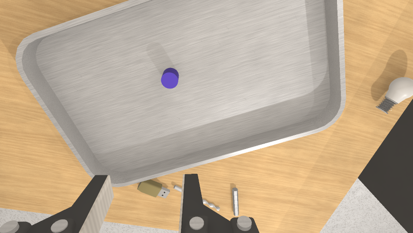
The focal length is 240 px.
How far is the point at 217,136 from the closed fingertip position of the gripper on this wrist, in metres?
0.171

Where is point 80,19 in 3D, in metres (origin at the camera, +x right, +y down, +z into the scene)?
(-0.099, -0.076, 0.189)

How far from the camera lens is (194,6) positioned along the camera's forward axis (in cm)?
20.8

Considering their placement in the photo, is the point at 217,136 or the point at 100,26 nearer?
the point at 100,26

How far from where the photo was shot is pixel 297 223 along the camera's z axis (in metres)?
0.348

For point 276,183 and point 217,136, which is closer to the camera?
point 217,136

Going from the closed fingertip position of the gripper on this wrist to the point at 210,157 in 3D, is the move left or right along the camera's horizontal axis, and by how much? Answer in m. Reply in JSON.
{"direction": "right", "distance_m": 0.030}

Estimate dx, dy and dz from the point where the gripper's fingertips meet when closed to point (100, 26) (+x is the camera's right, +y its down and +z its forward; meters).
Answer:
(-0.067, -0.109, 0.108)

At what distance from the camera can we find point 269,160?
0.962 ft

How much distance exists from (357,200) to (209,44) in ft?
4.621

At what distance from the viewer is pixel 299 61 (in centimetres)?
23.6

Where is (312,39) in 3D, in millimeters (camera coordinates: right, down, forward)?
(99, -73, 227)

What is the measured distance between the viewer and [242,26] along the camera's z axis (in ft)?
0.716

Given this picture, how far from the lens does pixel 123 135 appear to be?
0.858 feet

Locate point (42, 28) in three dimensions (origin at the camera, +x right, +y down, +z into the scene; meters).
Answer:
(-0.145, -0.078, 0.212)

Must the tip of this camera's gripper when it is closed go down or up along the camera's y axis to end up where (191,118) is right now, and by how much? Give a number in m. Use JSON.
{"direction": "up", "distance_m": 0.028}

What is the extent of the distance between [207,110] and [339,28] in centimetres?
14.0

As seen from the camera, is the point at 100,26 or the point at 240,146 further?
the point at 240,146

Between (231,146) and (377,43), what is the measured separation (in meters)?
0.177

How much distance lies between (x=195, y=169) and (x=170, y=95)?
101mm

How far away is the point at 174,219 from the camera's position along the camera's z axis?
32.9cm

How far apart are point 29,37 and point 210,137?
0.187 metres

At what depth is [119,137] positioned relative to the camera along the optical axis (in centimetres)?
26.2

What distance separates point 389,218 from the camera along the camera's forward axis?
1347mm

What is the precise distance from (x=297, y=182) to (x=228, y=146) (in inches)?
4.60
